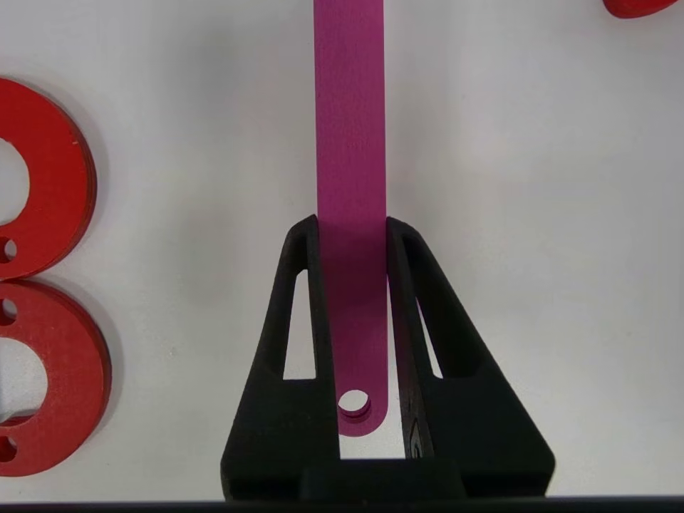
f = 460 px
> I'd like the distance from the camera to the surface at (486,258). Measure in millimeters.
Close to 179 mm.
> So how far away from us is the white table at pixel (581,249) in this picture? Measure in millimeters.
About 182 mm from the camera.
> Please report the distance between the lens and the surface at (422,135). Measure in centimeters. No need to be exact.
Roughly 17 cm.
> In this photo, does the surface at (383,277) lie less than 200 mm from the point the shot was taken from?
yes
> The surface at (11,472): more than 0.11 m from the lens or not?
yes
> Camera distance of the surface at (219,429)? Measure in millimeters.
I'd say 175 mm.
